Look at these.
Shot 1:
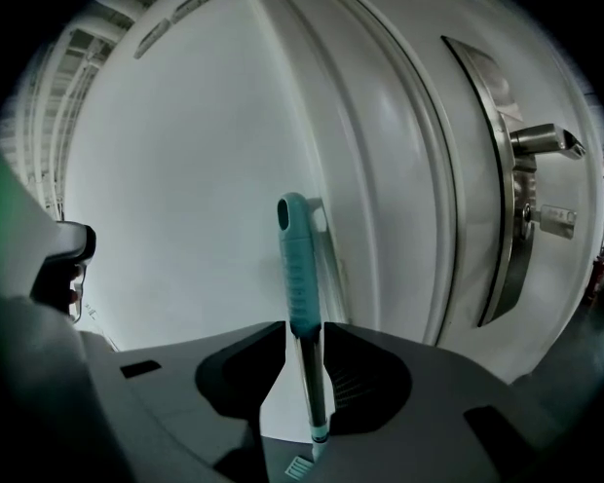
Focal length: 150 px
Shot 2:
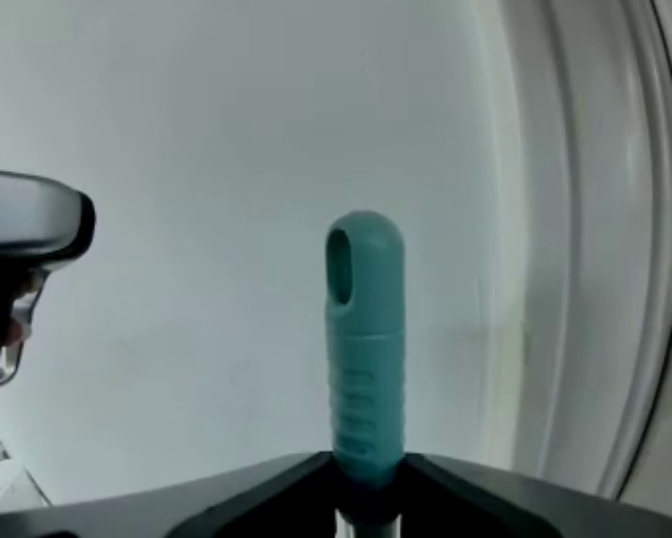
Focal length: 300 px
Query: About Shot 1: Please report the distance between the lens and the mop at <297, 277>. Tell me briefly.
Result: The mop at <297, 277> sits 3.6 inches from the camera.
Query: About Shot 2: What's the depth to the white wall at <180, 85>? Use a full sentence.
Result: From the lens, the white wall at <180, 85> is about 7.6 inches away.
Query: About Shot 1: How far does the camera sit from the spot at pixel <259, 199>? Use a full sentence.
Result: The camera sees the spot at pixel <259, 199> at a depth of 4.2 inches.
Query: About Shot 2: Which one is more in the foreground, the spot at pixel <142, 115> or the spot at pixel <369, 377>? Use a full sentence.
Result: Looking at the spot at pixel <142, 115> and the spot at pixel <369, 377>, the camera sits closer to the spot at pixel <369, 377>.
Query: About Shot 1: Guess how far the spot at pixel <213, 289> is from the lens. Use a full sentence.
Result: The spot at pixel <213, 289> lies at roughly 5.3 inches from the camera.
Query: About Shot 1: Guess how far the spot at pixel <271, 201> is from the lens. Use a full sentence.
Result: The photo places the spot at pixel <271, 201> at a depth of 4.2 inches.
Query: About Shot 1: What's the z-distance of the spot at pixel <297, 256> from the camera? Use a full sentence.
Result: The spot at pixel <297, 256> lies at roughly 3.6 inches from the camera.
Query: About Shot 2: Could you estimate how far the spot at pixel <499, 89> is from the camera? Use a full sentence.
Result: Seen from the camera, the spot at pixel <499, 89> lies at a depth of 4.7 inches.
